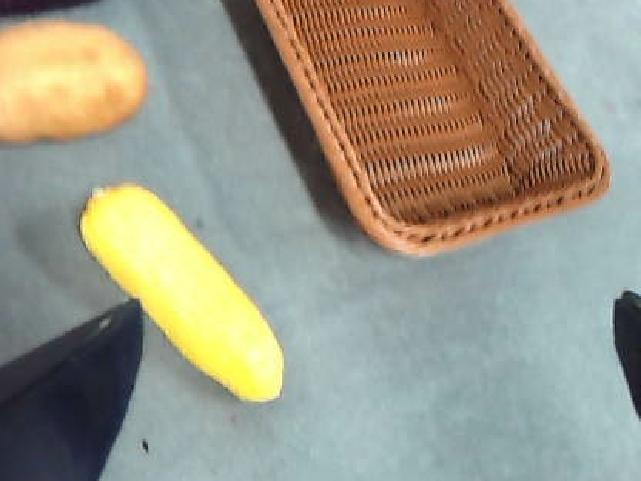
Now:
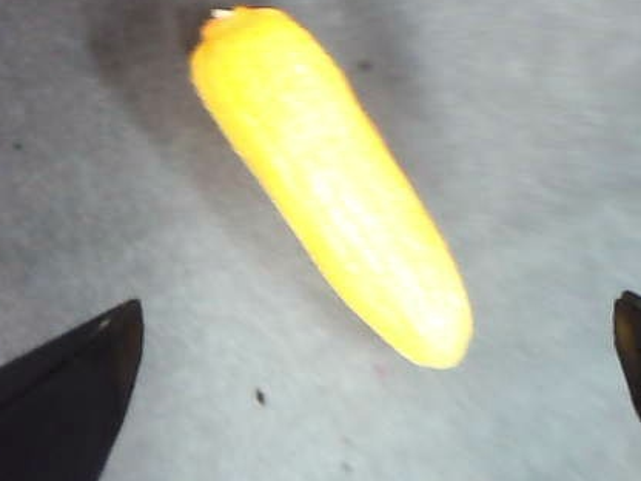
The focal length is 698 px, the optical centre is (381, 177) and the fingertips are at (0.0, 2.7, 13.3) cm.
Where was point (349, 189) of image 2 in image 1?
[186, 275]
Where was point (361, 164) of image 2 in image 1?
[192, 261]
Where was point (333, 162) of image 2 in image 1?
[174, 261]
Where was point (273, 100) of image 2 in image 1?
[132, 230]
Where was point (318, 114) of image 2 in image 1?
[162, 233]
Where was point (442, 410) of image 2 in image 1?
[283, 441]
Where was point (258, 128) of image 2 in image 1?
[124, 249]
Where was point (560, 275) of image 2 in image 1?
[354, 340]
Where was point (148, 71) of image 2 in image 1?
[54, 244]
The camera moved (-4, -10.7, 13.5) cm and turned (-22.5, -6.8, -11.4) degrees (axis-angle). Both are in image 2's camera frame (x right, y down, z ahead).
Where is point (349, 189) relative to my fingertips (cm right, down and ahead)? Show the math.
Same point in image 1: (186, 275)
Lens distortion: small
With the camera's turn undone = (186, 275) rotated by (22.5, 6.8, 11.4) degrees = (281, -34)
Disparity in y = -34 - 189 = -223 px
Pixels from centre = -34 - 177 = -211 px
Depth = (focal length · move down - pixels from centre · move ahead) / disparity = (698 · (-10.7) - (-211) · 13.5) / (-223) = (-7468.6 - (-2848.5)) / (-223) = -4620.1 / (-223) = 20.7 cm
Right of the camera = (x - centre x) · depth / focal length = (349 - 381) · 20.7 / 698 = -0.9 cm
Down from the camera = (y - centre y) · depth / focal length = (189 - 177) · 20.7 / 698 = 0.4 cm
From the fingertips = (right, down, depth) - fingertips = (-0.9, 0.4, 20.7) - (0.0, 2.7, 13.3) = (-0.9, -2.3, 7.4) cm
Between the fingers? no
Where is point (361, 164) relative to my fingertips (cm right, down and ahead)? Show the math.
Same point in image 1: (192, 261)
Lens distortion: small
With the camera's turn undone = (192, 261) rotated by (22.5, 6.8, 11.4) degrees = (288, -48)
Disparity in y = -48 - 164 = -212 px
Pixels from centre = -48 - 177 = -225 px
Depth = (focal length · move down - pixels from centre · move ahead) / disparity = (698 · (-10.7) - (-225) · 13.5) / (-212) = (-7468.6 - (-3037.5)) / (-212) = -4431.1 / (-212) = 20.9 cm
Right of the camera = (x - centre x) · depth / focal length = (361 - 381) · 20.9 / 698 = -0.6 cm
Down from the camera = (y - centre y) · depth / focal length = (164 - 177) · 20.9 / 698 = -0.4 cm
From the fingertips = (right, down, depth) - fingertips = (-0.6, -0.4, 20.9) - (0.0, 2.7, 13.3) = (-0.6, -3.1, 7.6) cm
Between the fingers? no
